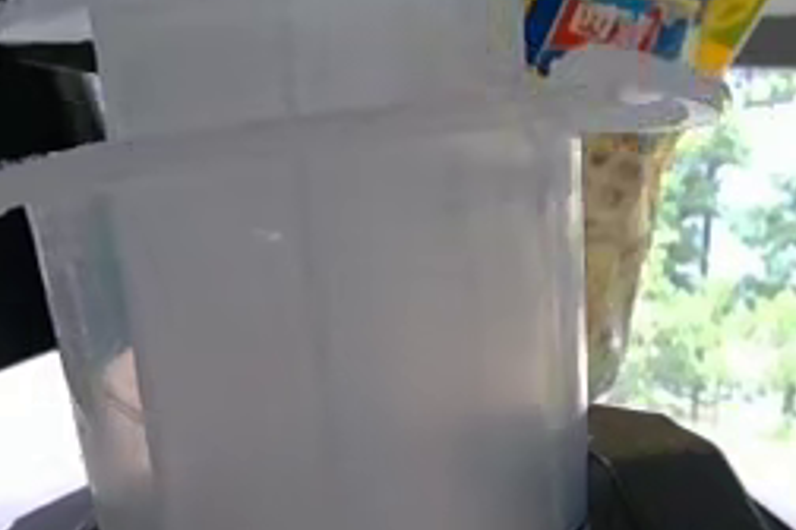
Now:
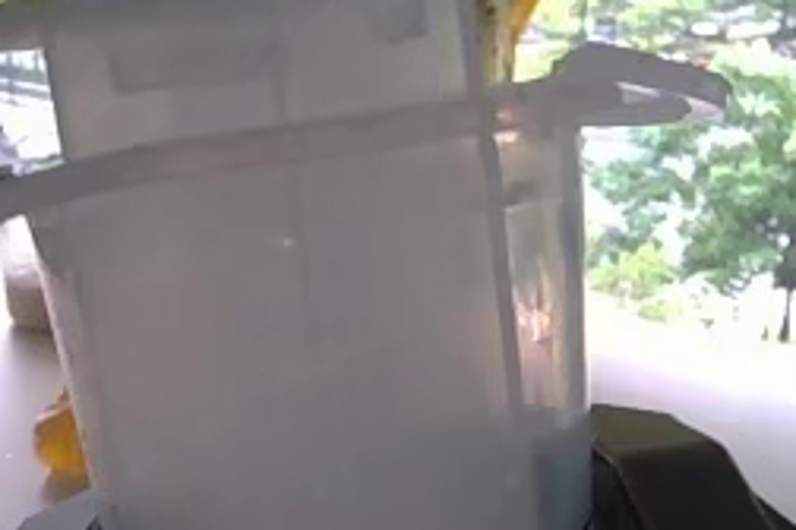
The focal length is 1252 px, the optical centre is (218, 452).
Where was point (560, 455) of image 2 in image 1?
on the gripper
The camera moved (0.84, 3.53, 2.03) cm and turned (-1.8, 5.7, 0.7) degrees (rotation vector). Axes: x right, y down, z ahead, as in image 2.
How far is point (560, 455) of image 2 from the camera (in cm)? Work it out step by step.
In image 1: it moves with the camera, so can't triangulate
Depth by eye ≈ 8.1 cm
